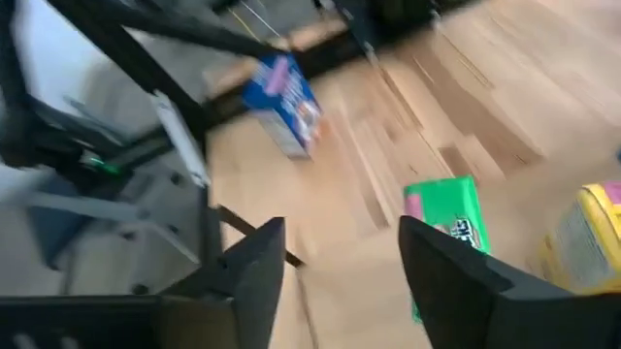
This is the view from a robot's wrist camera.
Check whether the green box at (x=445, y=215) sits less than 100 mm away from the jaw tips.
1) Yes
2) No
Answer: 1) Yes
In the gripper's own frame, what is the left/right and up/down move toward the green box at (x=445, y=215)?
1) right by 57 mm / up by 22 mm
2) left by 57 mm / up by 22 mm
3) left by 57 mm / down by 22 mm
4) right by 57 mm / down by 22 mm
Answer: 4) right by 57 mm / down by 22 mm
